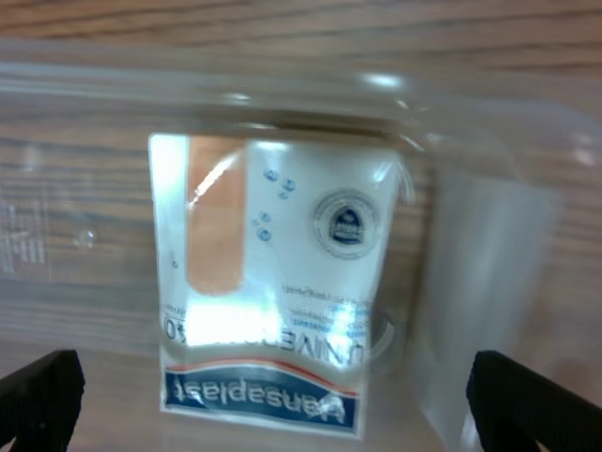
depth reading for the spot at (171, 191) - 130 millimetres
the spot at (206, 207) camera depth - 129 millimetres
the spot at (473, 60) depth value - 158 millimetres
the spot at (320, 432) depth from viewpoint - 147 millimetres
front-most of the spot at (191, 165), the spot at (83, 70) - the spot at (191, 165)
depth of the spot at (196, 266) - 134 millimetres
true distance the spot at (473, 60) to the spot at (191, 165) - 113 millimetres
